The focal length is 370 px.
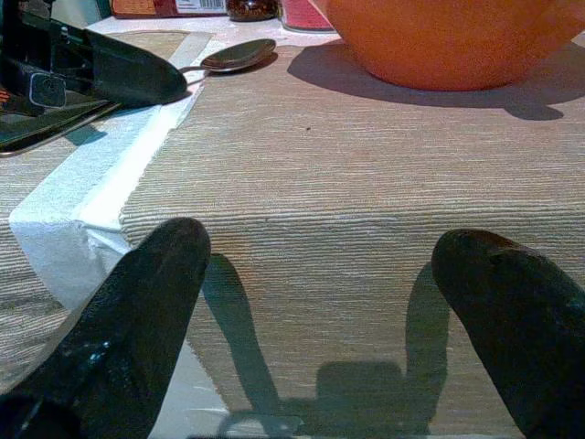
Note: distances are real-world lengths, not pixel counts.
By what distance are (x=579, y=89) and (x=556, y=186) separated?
0.105 m

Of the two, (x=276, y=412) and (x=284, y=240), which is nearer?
(x=284, y=240)

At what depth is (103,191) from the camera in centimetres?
13.5

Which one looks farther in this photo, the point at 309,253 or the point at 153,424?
the point at 309,253

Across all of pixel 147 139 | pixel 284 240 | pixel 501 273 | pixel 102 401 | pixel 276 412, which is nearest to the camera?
pixel 102 401

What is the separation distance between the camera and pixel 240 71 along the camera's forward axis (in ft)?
0.817

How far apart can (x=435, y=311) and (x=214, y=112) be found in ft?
0.463

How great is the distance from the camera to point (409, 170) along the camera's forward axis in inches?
5.29

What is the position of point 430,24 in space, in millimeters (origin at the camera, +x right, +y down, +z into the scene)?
(56, -78, 149)

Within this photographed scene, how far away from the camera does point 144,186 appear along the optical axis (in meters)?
0.137

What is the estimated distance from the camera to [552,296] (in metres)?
0.064

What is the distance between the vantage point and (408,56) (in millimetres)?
175

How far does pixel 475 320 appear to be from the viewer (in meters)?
0.086

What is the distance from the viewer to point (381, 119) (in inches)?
6.76

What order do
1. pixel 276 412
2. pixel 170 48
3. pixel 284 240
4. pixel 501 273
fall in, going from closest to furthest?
pixel 501 273, pixel 284 240, pixel 276 412, pixel 170 48

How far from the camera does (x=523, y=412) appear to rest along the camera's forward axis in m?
0.070

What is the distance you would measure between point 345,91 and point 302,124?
49 millimetres

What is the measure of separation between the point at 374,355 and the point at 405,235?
0.071 metres

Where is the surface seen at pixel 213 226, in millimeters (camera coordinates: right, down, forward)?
(-26, 3, 120)

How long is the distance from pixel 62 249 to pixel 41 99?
0.065 meters

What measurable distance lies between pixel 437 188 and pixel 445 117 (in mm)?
62

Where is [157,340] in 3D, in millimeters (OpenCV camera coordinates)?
(-25, 23, 69)

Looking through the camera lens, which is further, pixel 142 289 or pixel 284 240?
pixel 284 240
